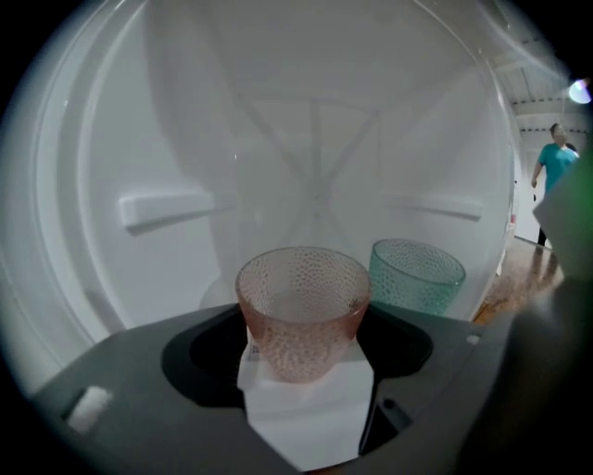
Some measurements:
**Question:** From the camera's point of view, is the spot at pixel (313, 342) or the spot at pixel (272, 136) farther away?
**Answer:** It's the spot at pixel (272, 136).

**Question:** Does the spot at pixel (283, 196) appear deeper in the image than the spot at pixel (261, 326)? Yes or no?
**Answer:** Yes

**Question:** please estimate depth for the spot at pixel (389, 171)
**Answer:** Maybe 170 millimeters.

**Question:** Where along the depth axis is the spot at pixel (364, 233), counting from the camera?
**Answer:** Its depth is about 205 millimeters.

